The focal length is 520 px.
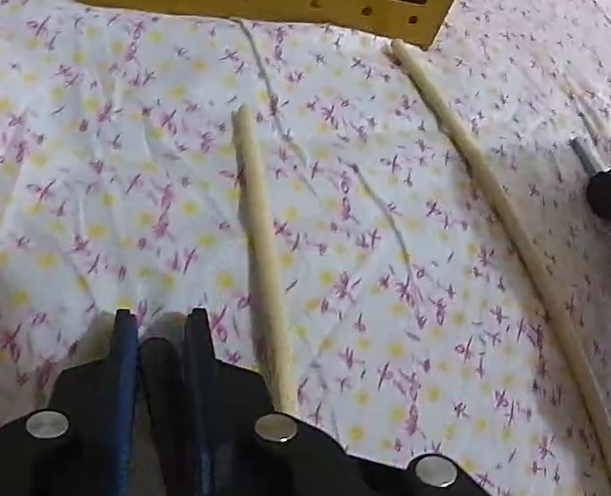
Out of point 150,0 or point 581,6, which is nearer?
point 150,0

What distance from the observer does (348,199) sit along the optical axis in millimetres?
164

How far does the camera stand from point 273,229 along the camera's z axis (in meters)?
0.149

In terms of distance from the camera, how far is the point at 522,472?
142 millimetres

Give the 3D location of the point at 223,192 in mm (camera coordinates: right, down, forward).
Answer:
(-24, -16, 150)

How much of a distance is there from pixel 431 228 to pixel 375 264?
28 mm

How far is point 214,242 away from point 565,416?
0.131m

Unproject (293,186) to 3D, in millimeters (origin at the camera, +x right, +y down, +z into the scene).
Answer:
(-4, -19, 159)

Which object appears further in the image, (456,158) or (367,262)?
(456,158)

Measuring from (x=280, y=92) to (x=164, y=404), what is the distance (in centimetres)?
11.1

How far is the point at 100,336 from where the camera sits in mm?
120

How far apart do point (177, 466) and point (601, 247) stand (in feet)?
0.613

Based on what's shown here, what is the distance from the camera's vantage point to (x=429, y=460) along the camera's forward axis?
7.9cm

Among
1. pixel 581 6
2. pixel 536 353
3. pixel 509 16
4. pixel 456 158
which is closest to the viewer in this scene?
pixel 536 353

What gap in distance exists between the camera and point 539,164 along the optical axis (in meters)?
0.208

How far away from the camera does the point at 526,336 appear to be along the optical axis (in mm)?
164

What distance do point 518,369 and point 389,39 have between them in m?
0.143

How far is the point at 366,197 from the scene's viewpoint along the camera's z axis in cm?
16.7

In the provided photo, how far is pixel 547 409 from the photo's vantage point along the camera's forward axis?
15.5 centimetres

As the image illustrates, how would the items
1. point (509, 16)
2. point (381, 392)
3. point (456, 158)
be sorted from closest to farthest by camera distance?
point (381, 392)
point (456, 158)
point (509, 16)

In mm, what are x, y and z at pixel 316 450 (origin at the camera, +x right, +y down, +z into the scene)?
(3, 32, 79)

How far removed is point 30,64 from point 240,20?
0.081 m
